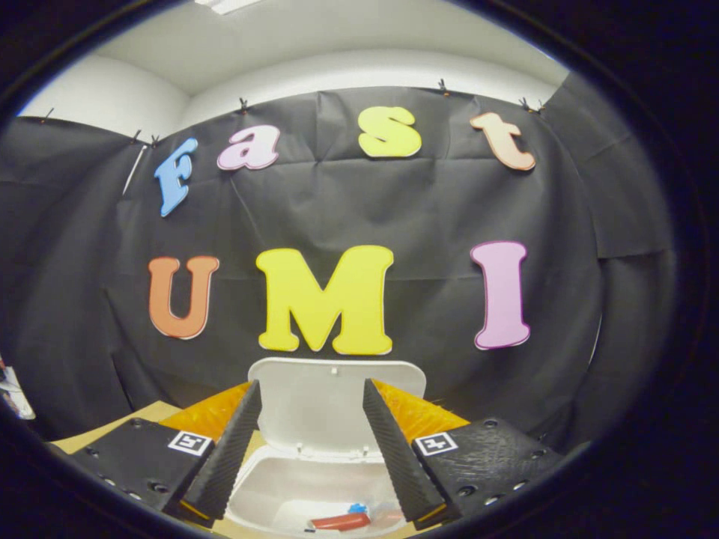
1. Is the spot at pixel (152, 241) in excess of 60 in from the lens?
No.
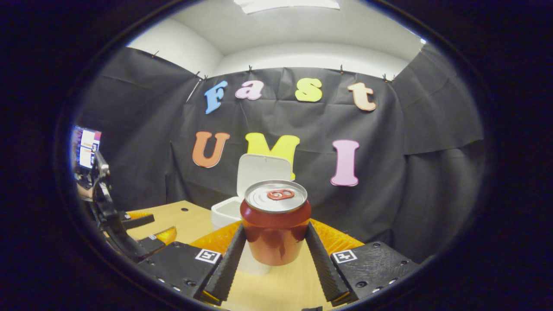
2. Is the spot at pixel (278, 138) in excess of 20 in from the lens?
Yes.
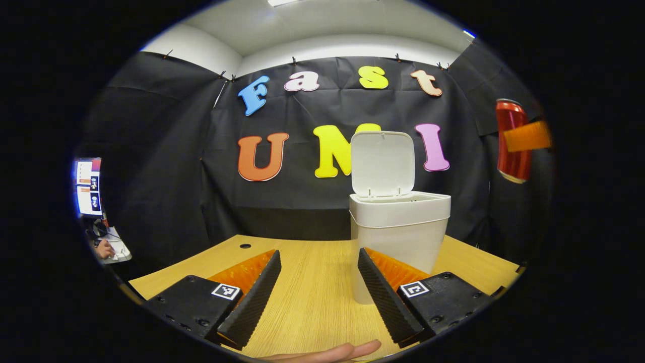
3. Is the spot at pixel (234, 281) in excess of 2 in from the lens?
Yes.
